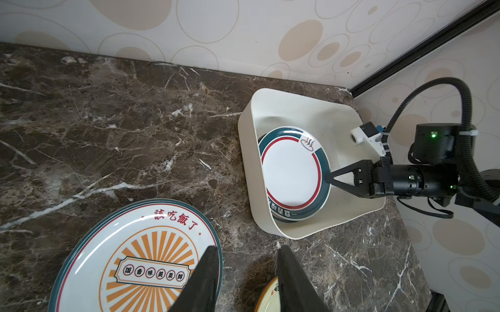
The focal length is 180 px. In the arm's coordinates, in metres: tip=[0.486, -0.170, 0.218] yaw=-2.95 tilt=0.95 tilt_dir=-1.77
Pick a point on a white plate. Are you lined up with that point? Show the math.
White plate: pixel (129, 265)
Spot straight below the gripper: (182, 241)
Gap right in the image ≈ -0.062 m
Gap up in the image ≈ -0.024 m
Image right, in the arm's axes = (cos(yaw), sin(yaw)) = (cos(-2.95), sin(-2.95)) = (-0.982, -0.190)
Image up, in the arm's axes = (-sin(yaw), cos(yaw)) = (0.190, -0.982)
Move = gap right × image right + gap up × image up = -0.062 × (-0.982, -0.190) + (-0.024) × (0.190, -0.982) = (0.056, 0.035) m
New position = tip + move = (0.486, -0.170) + (0.056, 0.035) = (0.542, -0.135) m
Distance to move = √(0.056² + 0.035²) = 0.066 m
Lined up (within 0.02 m)? 0.066 ≥ 0.02, so no
